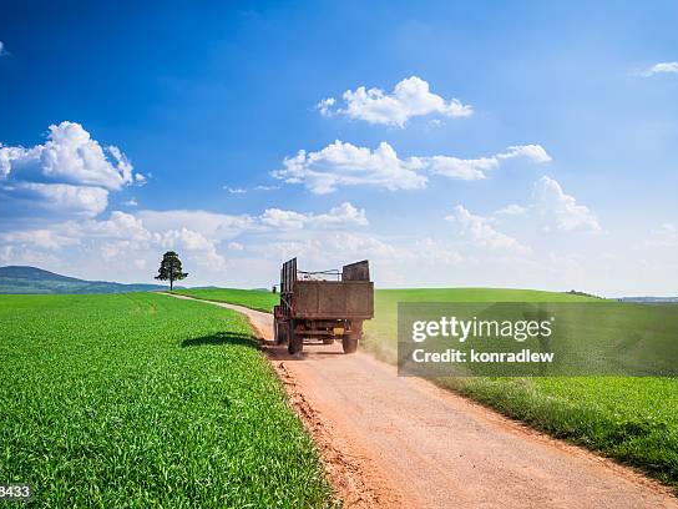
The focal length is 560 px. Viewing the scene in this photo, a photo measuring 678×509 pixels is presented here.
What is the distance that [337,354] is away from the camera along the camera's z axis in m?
23.2

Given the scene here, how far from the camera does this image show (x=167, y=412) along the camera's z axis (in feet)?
34.4

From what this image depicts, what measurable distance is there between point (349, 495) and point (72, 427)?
4.93 meters

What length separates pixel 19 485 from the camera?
6.69m

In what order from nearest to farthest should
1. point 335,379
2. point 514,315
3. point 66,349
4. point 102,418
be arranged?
point 102,418
point 335,379
point 66,349
point 514,315

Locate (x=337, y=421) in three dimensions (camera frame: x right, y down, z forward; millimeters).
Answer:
(-43, 3584, 12023)

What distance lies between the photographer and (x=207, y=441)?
870 cm

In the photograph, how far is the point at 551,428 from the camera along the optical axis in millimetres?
11288

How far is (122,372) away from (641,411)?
12.8 meters

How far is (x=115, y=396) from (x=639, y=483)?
1008cm

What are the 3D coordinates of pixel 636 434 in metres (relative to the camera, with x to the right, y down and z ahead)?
(5.36, 3.25, 10.18)

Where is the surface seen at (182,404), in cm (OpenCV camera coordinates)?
(-318, 306, 1129)

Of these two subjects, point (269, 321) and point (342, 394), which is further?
point (269, 321)

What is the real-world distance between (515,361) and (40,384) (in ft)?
49.7

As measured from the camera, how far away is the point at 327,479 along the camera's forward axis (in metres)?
8.27

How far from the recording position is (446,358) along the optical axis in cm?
2100

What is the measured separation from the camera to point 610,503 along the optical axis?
764 centimetres

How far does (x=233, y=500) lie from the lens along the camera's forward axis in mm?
6478

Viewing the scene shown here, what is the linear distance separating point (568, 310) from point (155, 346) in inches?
1453

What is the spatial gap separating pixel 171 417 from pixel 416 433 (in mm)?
4670

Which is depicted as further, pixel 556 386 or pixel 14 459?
pixel 556 386

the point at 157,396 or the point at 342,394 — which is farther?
the point at 342,394

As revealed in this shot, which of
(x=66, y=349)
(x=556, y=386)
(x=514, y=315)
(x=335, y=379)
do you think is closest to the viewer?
(x=556, y=386)
